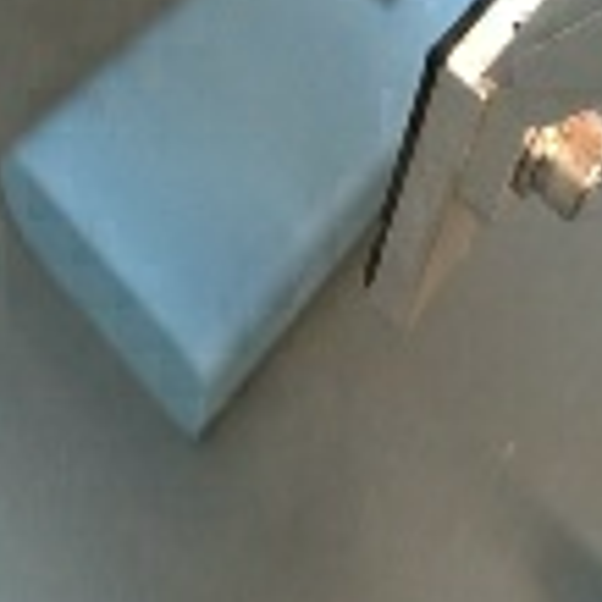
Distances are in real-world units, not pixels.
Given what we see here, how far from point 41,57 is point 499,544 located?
118 millimetres

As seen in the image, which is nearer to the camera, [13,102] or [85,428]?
[85,428]

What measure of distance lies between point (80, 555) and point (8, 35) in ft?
0.303

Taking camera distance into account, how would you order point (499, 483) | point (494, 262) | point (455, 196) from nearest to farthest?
point (455, 196)
point (499, 483)
point (494, 262)

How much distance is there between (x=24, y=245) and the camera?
163mm

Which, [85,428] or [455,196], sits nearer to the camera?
[455,196]

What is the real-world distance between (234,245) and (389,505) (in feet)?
0.142

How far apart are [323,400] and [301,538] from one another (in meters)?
0.021

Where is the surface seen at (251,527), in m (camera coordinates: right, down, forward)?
(-0.009, 0.029, 0.150)

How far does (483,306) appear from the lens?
17.8 cm

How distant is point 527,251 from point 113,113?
0.087 meters

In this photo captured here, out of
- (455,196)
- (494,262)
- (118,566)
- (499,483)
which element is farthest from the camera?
(494,262)

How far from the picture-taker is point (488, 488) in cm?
16.2

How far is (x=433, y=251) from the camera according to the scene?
126 mm

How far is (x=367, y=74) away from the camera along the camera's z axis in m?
0.171

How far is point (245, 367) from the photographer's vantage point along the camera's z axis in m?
0.151

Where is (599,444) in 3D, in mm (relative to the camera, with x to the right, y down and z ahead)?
(53, 19, 170)

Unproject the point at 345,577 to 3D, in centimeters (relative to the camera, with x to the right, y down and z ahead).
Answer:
(0.7, 3.4, 15.0)

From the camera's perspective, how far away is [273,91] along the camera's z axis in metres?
0.166

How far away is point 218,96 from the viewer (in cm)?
16.2

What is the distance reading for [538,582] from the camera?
157 millimetres
